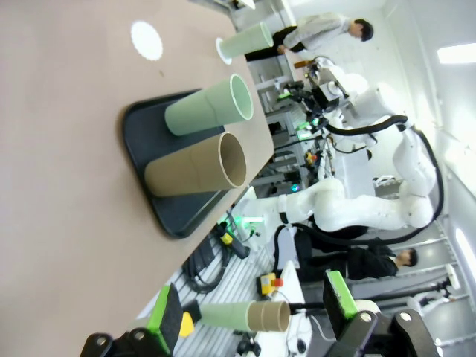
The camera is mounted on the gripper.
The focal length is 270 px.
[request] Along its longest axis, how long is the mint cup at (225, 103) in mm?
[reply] 165 mm
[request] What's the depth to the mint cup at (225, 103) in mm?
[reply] 422 mm
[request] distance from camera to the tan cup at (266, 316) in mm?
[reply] 647 mm
